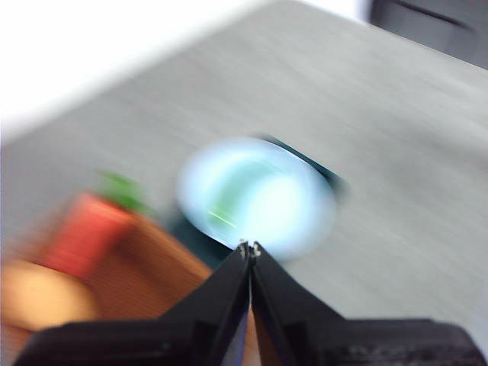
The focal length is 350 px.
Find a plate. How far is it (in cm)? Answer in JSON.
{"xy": [297, 214], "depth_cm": 52.7}
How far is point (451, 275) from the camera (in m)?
0.467
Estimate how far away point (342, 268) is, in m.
0.474
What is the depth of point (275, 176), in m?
0.577
